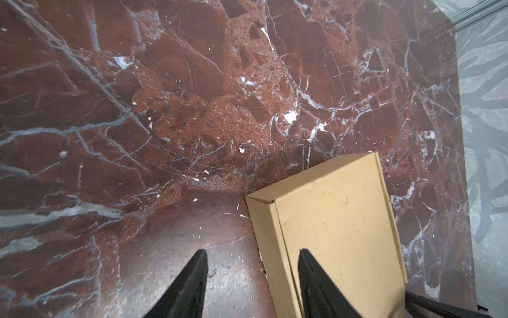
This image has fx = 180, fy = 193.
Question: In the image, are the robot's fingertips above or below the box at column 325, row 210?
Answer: below

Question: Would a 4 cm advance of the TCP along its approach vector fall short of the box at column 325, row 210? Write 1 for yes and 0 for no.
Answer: 1

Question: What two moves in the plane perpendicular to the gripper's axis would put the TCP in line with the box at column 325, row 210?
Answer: right: 6.8 cm, down: 2.5 cm

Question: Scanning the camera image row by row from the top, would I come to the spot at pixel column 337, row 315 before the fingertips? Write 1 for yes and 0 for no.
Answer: 0

